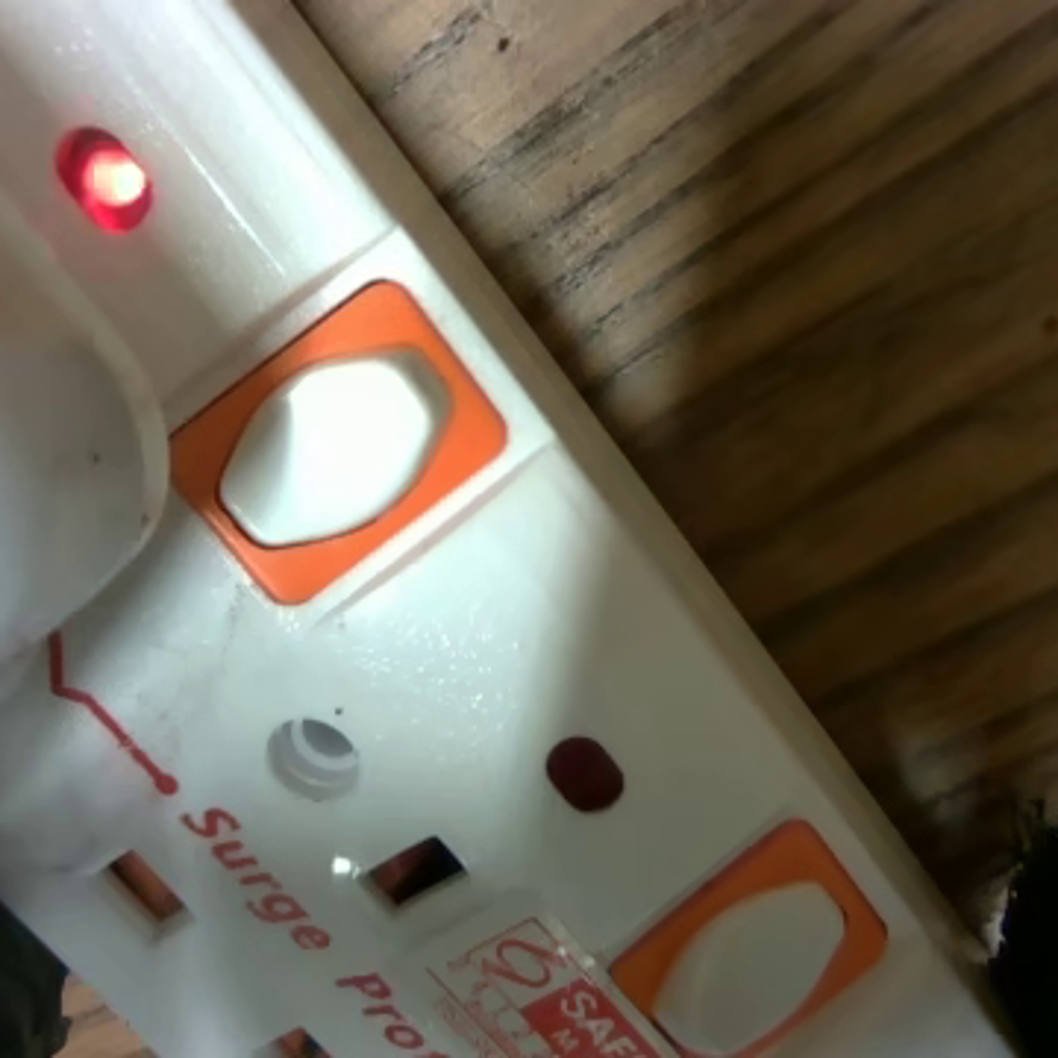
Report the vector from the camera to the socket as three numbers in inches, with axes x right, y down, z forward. (-0.1, 0.5, 2.9)
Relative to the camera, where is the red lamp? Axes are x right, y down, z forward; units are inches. (-1.2, -0.9, 2.5)
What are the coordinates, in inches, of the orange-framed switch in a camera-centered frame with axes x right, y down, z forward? (-0.6, -0.2, 2.7)
